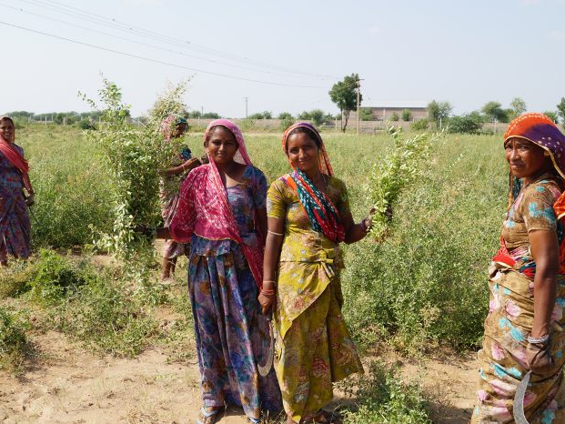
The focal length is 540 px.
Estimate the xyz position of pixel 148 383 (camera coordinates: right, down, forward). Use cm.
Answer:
(-97, 124, 391)

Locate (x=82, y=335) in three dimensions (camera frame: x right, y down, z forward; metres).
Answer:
(-1.67, 1.03, 4.52)

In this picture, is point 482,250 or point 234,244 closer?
point 234,244

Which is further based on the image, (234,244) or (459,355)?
(459,355)

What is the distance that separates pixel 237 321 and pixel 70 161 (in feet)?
29.6

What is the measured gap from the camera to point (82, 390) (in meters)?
3.82

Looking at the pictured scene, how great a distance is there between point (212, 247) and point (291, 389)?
923mm

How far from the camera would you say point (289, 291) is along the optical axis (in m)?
2.92

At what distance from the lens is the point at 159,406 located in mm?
3615

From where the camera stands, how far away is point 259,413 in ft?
10.7

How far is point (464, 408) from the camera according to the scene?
3.47 meters

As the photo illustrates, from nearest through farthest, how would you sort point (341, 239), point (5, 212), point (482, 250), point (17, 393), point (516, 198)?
1. point (516, 198)
2. point (341, 239)
3. point (17, 393)
4. point (482, 250)
5. point (5, 212)

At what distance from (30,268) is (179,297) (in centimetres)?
169

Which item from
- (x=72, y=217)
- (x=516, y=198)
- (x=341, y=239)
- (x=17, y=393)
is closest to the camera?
(x=516, y=198)

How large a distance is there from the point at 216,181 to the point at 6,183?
12.8ft

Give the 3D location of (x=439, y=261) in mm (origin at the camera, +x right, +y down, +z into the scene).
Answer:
(1241, 391, 4227)

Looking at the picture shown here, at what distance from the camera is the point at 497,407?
2.40m

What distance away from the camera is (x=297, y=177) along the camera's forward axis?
2935 mm

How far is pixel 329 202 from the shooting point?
296cm

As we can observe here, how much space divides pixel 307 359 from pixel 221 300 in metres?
0.64

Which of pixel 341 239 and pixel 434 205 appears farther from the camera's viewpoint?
pixel 434 205

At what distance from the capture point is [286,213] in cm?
297

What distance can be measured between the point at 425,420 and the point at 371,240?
1.85 meters
